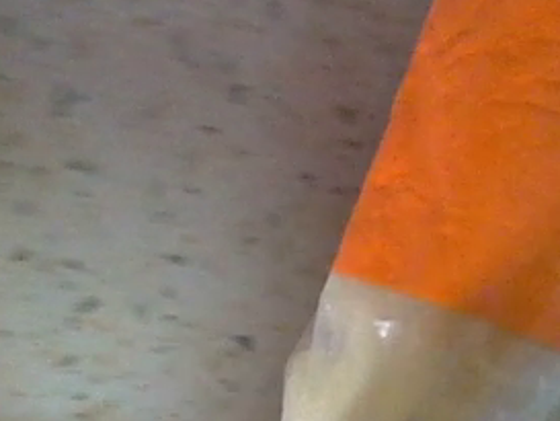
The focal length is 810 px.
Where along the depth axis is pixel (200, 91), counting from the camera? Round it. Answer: About 5 inches.
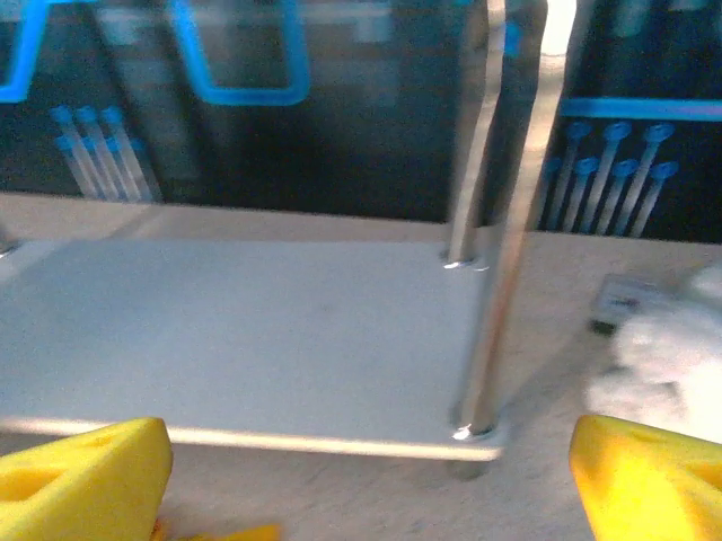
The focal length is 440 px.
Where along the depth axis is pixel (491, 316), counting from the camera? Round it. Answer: About 8 inches.
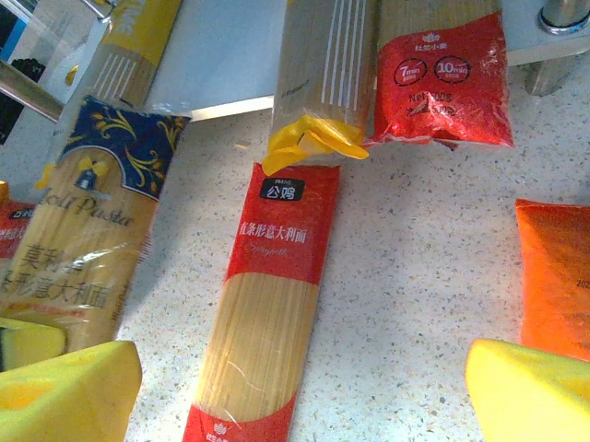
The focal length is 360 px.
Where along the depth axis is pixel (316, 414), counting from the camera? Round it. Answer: About 10 inches.
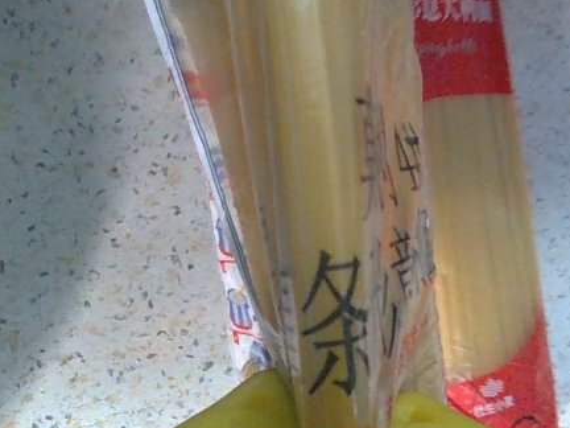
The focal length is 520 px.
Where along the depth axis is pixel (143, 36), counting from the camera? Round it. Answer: About 8 inches.
